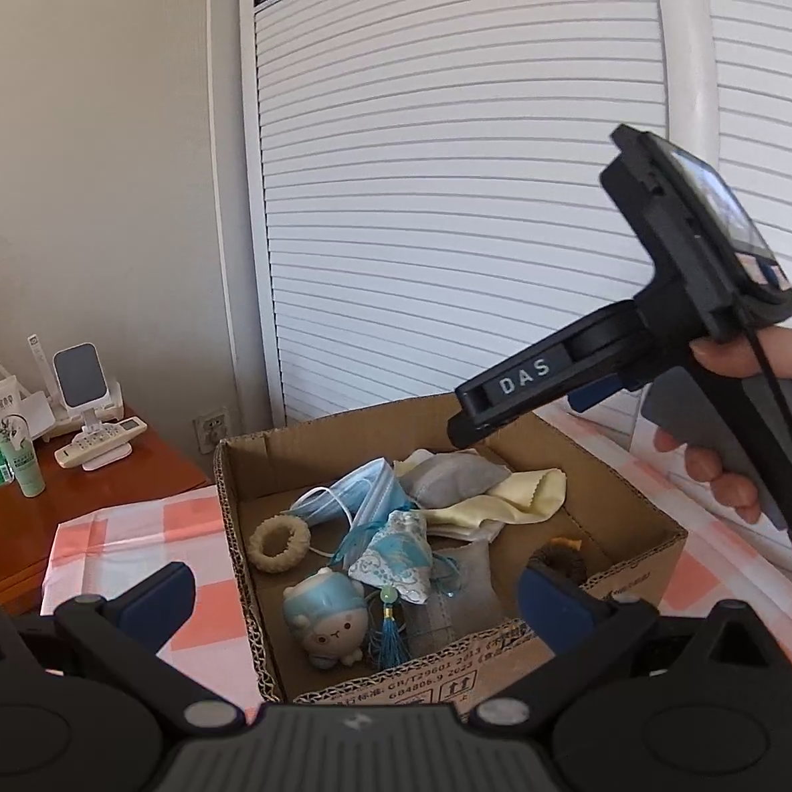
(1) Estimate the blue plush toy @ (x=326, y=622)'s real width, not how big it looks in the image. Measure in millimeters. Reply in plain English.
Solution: The breadth of the blue plush toy @ (x=326, y=622) is about 42 mm.
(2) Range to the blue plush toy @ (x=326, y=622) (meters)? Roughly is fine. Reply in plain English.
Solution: Measured from the camera, the blue plush toy @ (x=326, y=622) is 0.25 m away.
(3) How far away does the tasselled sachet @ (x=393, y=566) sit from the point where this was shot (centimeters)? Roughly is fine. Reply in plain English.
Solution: The distance from the camera to the tasselled sachet @ (x=393, y=566) is 28 cm.
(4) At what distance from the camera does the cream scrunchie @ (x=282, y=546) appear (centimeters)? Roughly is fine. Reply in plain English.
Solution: The depth of the cream scrunchie @ (x=282, y=546) is 35 cm.
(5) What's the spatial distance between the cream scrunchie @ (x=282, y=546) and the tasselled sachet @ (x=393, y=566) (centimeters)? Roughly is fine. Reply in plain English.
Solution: The tasselled sachet @ (x=393, y=566) lies at a distance from the cream scrunchie @ (x=282, y=546) of about 10 cm.
